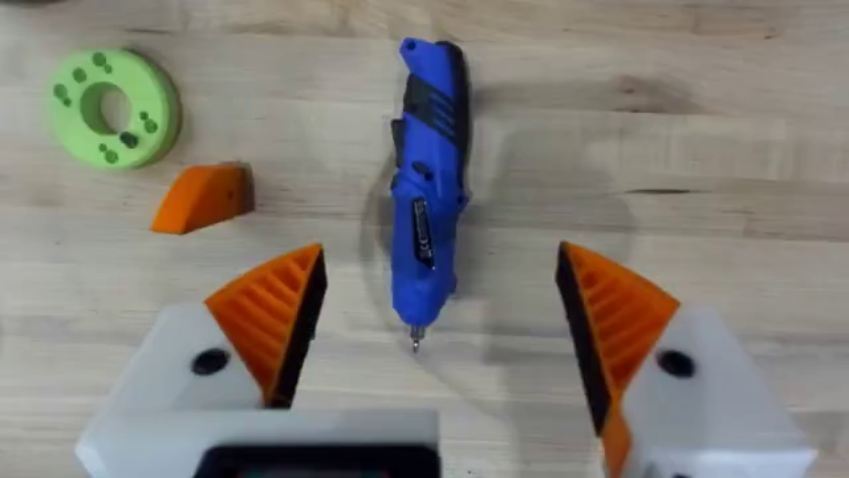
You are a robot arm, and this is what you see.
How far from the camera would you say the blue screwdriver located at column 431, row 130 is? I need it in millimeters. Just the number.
331
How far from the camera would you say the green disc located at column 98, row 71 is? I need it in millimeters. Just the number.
347
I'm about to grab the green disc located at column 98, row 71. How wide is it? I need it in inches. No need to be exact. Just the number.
4
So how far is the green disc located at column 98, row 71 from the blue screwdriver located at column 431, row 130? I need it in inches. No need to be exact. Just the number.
10
